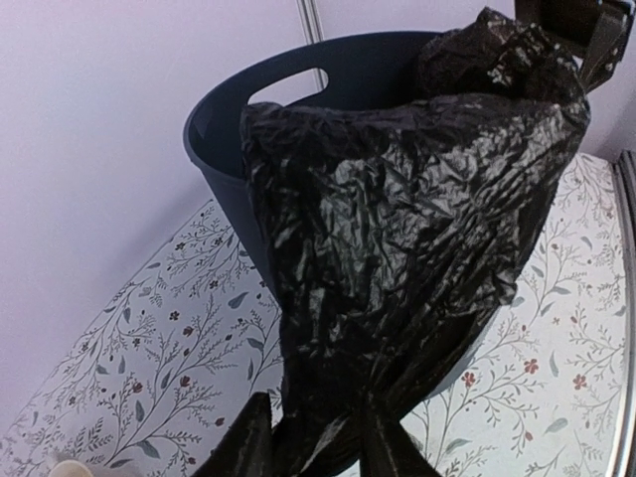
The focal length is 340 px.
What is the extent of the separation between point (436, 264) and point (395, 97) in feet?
0.784

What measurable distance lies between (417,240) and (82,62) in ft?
1.650

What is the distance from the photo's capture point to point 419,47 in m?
0.242

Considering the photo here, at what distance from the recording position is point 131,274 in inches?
20.56

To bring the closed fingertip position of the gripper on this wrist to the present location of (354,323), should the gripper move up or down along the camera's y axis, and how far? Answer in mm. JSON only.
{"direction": "up", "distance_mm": 29}

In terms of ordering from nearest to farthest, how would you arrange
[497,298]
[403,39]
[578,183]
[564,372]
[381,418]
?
[381,418]
[497,298]
[403,39]
[564,372]
[578,183]

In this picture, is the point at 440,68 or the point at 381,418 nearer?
the point at 381,418

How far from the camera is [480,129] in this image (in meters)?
0.096

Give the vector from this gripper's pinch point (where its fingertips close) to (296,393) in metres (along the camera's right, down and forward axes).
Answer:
(-0.005, -0.011, -0.012)

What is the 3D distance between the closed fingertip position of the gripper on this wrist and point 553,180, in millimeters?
112

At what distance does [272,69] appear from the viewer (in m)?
0.248

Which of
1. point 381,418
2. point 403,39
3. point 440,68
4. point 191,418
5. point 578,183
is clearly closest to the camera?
point 381,418

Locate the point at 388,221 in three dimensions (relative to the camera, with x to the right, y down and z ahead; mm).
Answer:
(19, -3, 86)

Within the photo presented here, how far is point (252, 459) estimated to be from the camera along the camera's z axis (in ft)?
0.197

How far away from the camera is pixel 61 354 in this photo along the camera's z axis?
0.420 metres

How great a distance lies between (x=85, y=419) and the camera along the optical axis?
1.120 ft

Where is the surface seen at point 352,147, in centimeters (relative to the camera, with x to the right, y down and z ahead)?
(1.0, -2.3, 8.9)

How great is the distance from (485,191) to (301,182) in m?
0.055

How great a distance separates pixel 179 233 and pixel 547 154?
583 millimetres

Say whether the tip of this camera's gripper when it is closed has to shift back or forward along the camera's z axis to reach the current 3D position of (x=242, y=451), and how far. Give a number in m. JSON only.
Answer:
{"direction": "back", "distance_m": 0.033}

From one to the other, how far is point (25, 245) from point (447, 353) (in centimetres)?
51.3

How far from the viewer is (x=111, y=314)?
1.549ft

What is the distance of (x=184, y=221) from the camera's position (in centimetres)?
59.6

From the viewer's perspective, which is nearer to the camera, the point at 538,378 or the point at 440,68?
the point at 440,68

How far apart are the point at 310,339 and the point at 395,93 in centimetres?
26.0

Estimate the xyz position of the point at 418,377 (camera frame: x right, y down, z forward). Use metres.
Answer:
(0.031, 0.043, 0.093)
